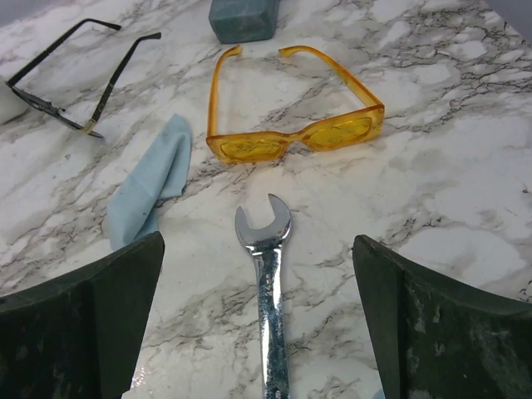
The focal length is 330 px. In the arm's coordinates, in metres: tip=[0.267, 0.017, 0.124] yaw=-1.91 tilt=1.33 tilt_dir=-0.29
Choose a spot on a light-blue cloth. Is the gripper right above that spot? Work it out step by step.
Light-blue cloth: at (158, 178)
Spot straight below the gripper: (295, 289)
Gap right in the picture ≈ -0.119 m
Gap up in the picture ≈ 0.104 m
Picture right, in the arm's axes = (cos(yaw), sin(yaw)) = (cos(-1.91), sin(-1.91)) = (-0.333, -0.943)
Picture up, in the arm's axes = (-sin(yaw), cos(yaw)) = (0.943, -0.333)
Move = gap right × picture right + gap up × picture up = -0.119 × (-0.333, -0.943) + 0.104 × (0.943, -0.333) = (0.138, 0.078) m
New position = tip + move = (0.267, 0.017) + (0.138, 0.078) = (0.405, 0.095) m
Length of the move = √(0.138² + 0.078²) = 0.159 m
Lined up (within 0.02 m)? 0.159 ≥ 0.02, so no
